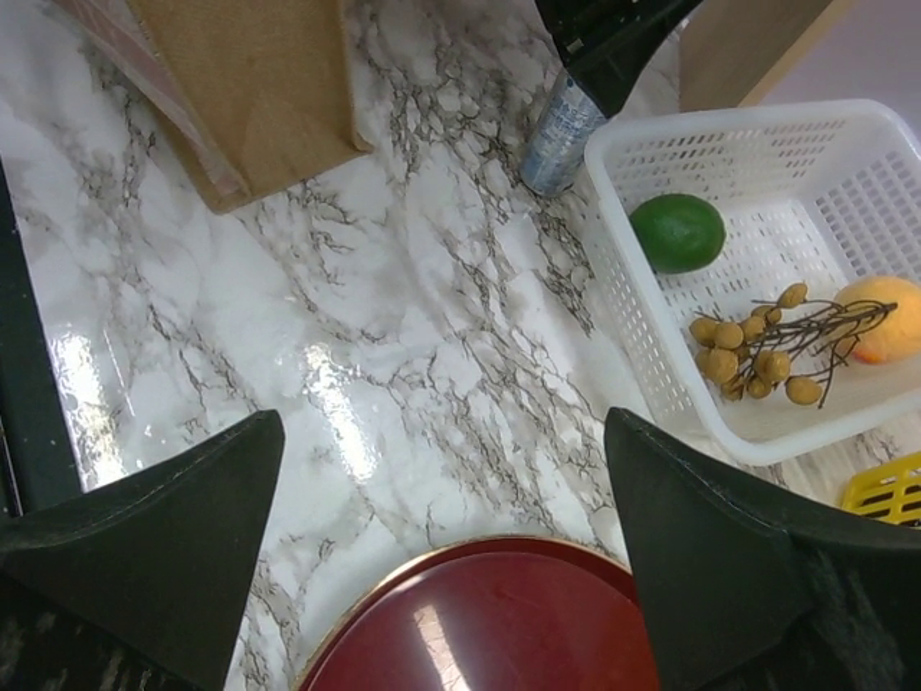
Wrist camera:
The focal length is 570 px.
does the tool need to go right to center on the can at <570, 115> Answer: yes
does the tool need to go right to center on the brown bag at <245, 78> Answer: no
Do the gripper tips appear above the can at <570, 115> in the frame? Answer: no
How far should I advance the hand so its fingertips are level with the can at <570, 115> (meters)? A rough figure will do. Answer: about 0.32 m
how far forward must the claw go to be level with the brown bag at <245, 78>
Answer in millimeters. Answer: about 273 mm
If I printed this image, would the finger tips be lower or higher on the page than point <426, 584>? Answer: higher
